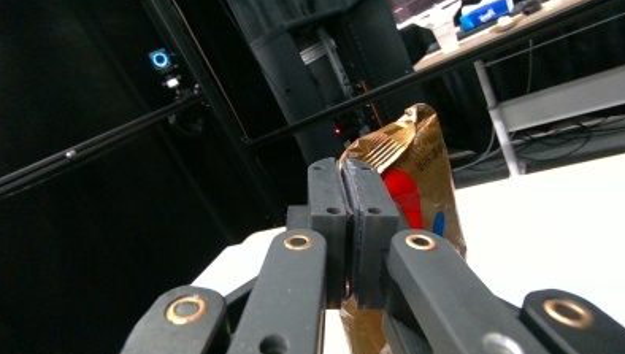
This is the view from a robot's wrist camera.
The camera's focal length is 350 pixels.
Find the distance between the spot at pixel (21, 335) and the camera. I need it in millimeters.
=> The camera is 968 millimeters from the spot at pixel (21, 335).
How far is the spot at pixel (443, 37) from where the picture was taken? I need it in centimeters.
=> Maybe 117.8 centimeters.
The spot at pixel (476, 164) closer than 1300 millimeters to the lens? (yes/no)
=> no
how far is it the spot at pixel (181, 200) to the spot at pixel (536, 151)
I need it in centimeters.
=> Roughly 174.1 centimeters in a straight line.
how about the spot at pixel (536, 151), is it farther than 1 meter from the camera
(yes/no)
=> yes
